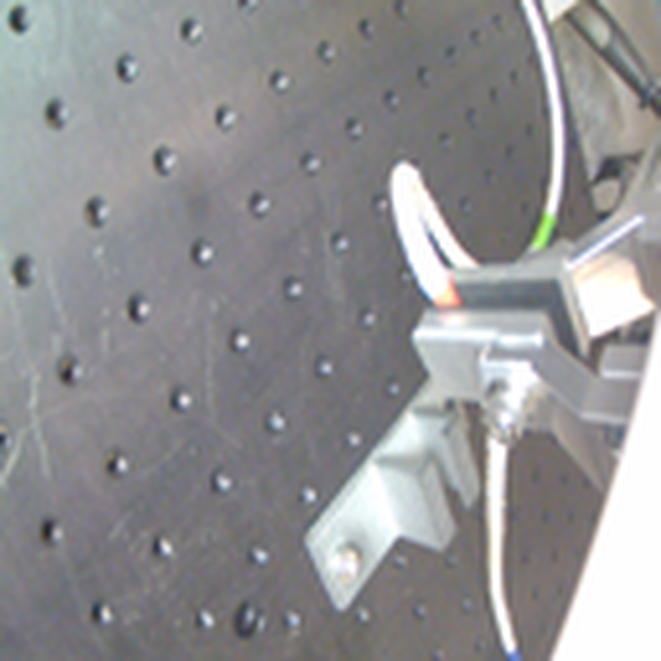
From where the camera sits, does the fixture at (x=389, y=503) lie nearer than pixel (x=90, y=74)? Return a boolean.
false
